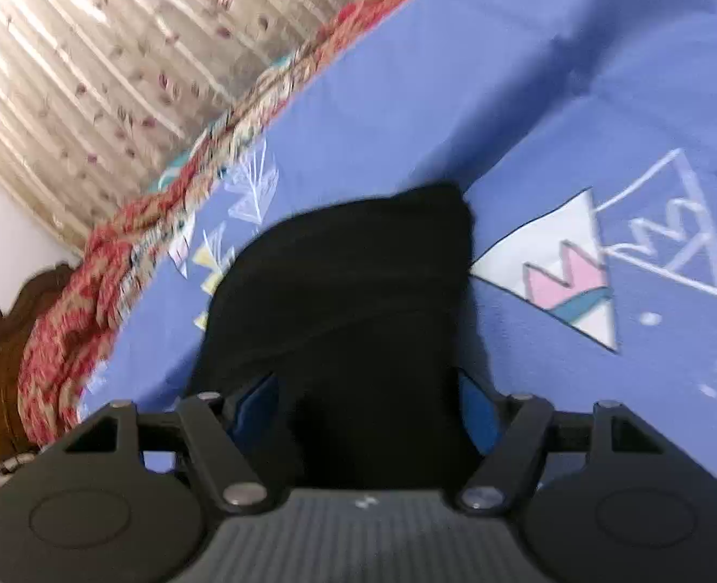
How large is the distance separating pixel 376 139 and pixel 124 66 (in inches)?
40.85

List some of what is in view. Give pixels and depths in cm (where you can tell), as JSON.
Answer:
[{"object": "patterned red spread", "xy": [76, 325], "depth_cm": 66.6}, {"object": "cloth", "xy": [350, 304]}]

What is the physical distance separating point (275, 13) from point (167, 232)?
0.646 metres

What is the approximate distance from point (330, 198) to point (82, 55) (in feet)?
3.780

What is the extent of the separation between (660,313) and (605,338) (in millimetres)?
27

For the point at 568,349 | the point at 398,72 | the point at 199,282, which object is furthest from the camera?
the point at 199,282

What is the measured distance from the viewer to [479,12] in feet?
0.794

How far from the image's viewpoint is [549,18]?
0.205 m

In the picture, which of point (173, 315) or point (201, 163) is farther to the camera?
point (201, 163)

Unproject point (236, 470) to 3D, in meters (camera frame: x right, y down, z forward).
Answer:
(-0.021, 0.031, 0.063)

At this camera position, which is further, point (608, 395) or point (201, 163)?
point (201, 163)

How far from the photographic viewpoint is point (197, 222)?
452mm

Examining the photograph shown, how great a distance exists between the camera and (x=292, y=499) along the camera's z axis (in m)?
0.056

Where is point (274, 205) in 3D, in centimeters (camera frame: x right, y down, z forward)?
(-7.6, -7.8, 35.3)

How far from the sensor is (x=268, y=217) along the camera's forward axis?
1.167 ft

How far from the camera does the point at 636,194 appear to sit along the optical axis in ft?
0.540

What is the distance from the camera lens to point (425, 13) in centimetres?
27.6

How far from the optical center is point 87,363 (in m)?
0.655
